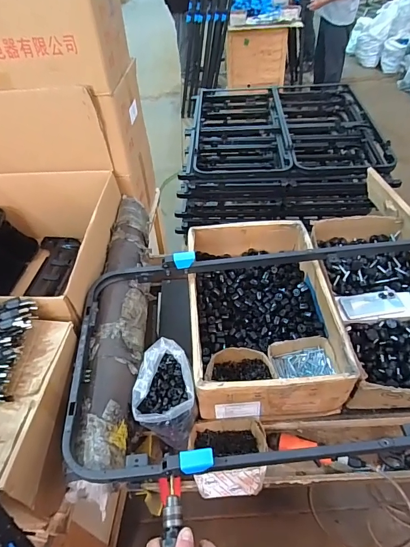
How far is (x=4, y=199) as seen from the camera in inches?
50.52

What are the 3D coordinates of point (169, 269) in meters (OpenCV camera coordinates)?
(-0.091, -0.011, 0.942)

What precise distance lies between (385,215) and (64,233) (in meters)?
1.13

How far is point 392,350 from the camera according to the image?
93.5 cm

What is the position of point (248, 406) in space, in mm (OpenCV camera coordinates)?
(95, 293, 817)

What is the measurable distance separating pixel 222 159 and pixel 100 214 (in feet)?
4.85

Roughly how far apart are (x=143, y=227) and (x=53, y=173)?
38.8 cm

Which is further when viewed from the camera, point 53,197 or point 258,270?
point 53,197

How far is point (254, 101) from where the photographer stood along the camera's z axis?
8.571ft

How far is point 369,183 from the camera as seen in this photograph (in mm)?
1323

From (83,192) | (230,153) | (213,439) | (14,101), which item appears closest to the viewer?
(213,439)

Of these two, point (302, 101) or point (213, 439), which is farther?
point (302, 101)

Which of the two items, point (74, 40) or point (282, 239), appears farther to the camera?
point (282, 239)

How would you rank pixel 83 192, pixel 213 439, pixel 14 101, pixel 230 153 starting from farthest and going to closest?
1. pixel 230 153
2. pixel 83 192
3. pixel 14 101
4. pixel 213 439

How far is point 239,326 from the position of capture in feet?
3.28

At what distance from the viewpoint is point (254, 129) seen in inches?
89.62

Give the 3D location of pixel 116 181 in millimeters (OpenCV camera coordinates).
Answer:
(-286, -297, 1191)

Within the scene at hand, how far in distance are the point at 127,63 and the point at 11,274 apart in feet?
2.59

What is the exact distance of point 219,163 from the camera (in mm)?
2345

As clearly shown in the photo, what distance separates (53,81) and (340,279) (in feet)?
3.22

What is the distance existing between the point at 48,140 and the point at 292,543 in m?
1.51

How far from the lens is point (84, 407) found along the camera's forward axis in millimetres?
742

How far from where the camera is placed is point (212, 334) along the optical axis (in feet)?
3.28
